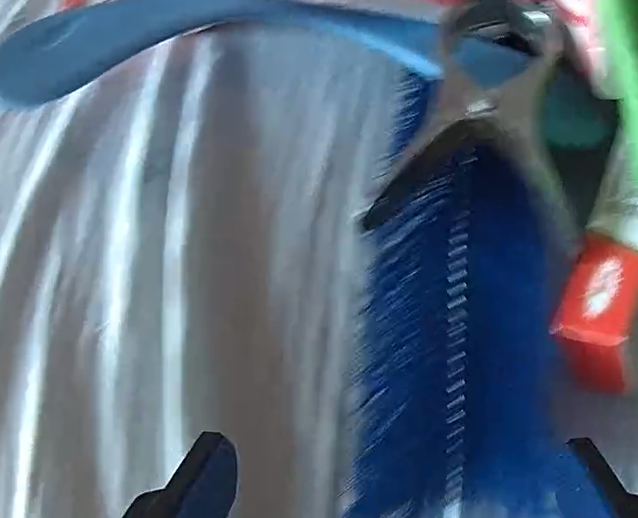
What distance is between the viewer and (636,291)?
13.0 cm

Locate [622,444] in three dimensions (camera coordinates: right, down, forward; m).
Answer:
(0.101, 0.062, 0.149)

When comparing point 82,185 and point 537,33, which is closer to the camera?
point 537,33

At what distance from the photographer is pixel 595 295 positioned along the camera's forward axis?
5.34 inches

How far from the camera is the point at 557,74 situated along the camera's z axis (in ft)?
0.544

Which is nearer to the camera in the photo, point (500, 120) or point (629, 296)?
point (629, 296)

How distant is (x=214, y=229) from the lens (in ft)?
0.673

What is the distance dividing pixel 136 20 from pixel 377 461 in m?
0.190

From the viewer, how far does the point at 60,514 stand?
0.162m

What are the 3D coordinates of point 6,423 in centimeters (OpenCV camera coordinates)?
(-13.0, 6.2, 18.1)

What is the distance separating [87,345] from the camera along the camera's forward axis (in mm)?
191

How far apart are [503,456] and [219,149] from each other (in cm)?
16.6

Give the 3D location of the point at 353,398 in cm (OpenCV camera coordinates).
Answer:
(1.1, 4.6, 16.9)

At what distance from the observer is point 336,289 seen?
188mm

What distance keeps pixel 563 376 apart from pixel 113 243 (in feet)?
0.595

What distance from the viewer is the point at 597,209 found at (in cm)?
14.9

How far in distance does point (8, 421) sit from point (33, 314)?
46mm

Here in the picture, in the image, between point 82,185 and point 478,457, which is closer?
point 478,457

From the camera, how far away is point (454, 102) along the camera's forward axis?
167mm

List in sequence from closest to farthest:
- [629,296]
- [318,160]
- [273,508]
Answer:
[629,296] → [273,508] → [318,160]

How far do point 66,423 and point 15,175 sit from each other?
0.136m

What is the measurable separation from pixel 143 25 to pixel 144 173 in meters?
0.065

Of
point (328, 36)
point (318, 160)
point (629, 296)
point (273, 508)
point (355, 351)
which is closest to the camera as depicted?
point (629, 296)
